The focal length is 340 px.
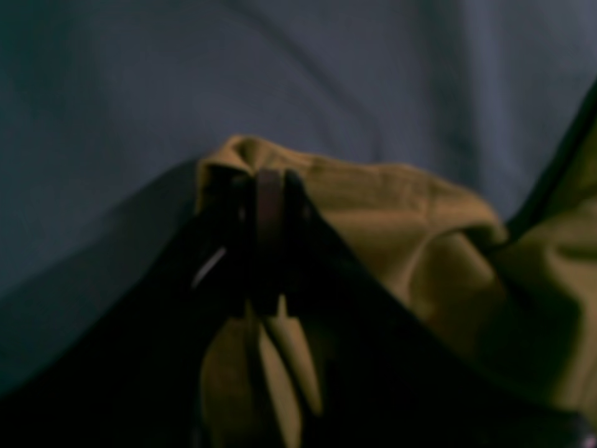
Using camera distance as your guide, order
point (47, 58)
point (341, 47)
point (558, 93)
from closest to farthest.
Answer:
point (47, 58)
point (341, 47)
point (558, 93)

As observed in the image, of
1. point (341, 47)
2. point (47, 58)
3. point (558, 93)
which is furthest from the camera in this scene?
point (558, 93)

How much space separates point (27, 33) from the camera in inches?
3.91

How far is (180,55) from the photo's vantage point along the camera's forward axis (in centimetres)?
11.5

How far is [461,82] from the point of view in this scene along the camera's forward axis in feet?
0.503

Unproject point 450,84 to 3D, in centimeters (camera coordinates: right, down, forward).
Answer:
(6.4, -6.0, 15.2)

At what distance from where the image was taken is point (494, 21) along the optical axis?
0.156 m

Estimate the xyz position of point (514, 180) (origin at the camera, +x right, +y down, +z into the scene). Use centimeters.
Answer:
(10.0, -2.0, 16.7)

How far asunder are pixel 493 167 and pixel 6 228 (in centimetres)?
19.6

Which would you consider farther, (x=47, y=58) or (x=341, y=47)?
(x=341, y=47)

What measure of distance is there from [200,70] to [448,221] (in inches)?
4.41

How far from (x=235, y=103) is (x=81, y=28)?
0.055 meters

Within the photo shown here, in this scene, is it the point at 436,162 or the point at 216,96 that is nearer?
the point at 216,96

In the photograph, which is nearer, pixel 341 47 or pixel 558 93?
pixel 341 47

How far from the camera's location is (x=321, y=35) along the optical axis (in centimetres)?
13.2

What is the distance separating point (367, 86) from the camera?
0.140 metres

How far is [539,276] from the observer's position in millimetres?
161

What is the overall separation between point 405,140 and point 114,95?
0.114m

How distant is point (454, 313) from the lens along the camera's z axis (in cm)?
15.3

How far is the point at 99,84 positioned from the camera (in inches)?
4.24

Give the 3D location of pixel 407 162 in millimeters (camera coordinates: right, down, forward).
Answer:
(45, -26, 148)

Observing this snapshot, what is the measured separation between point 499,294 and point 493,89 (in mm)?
91

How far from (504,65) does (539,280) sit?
0.097 metres
